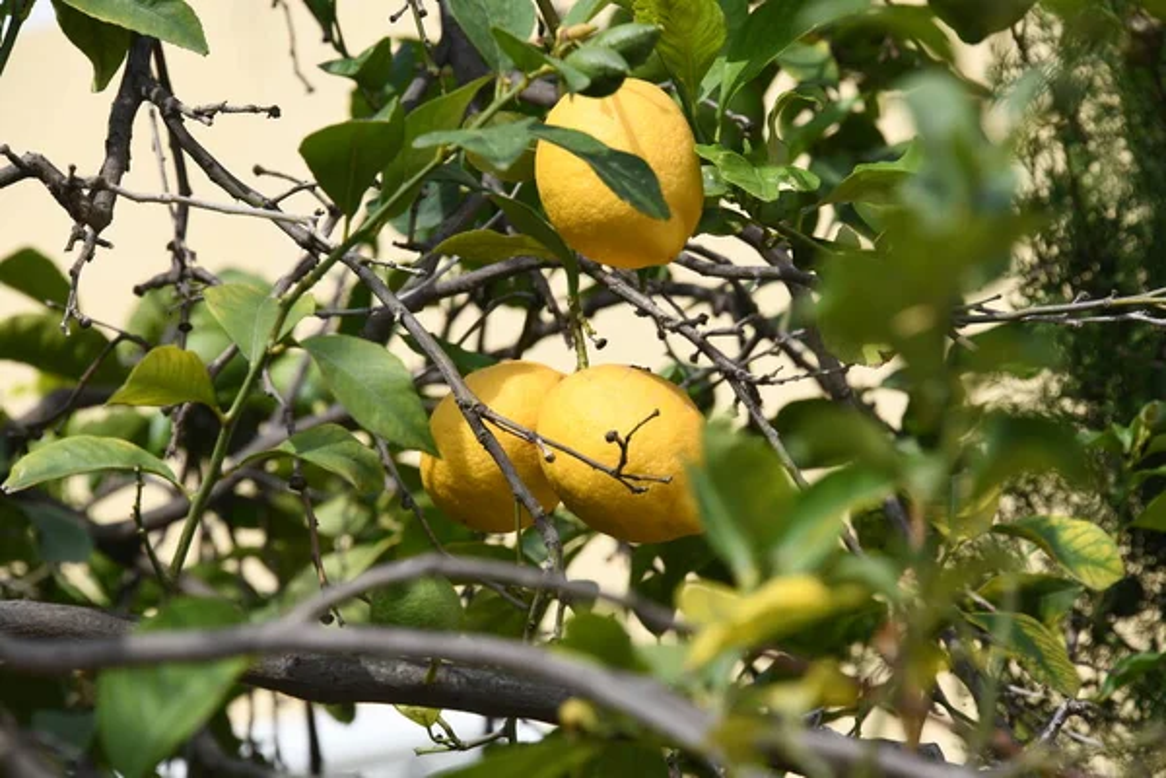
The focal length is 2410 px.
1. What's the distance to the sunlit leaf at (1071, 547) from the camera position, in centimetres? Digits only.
117.5
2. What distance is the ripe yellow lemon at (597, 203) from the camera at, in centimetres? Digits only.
103.6
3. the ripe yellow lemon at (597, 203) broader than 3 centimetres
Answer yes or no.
yes
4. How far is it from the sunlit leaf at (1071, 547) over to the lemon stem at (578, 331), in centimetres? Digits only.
26.4
